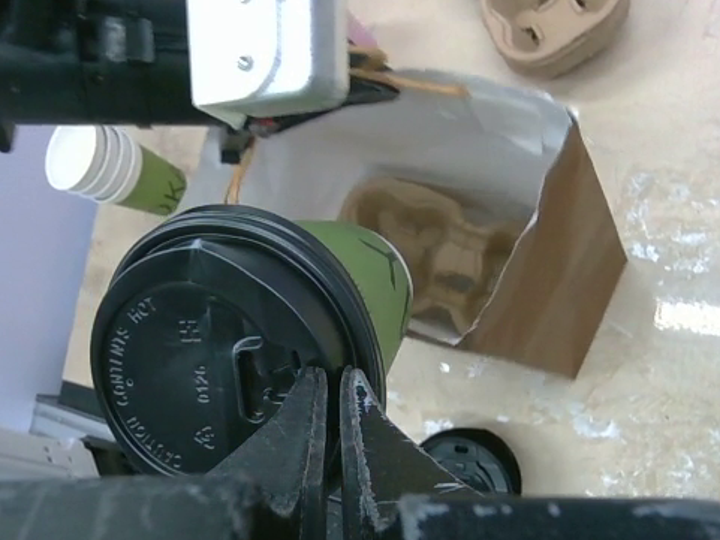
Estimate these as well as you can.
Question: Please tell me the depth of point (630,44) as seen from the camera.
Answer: About 528 millimetres

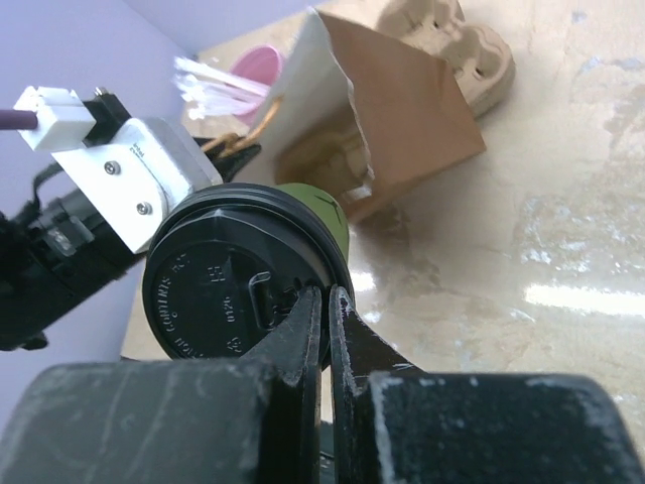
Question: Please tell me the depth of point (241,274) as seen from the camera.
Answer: About 146 millimetres

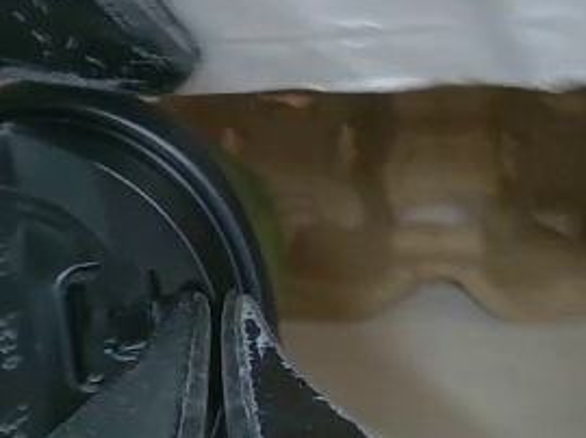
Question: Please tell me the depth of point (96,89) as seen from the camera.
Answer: About 148 millimetres

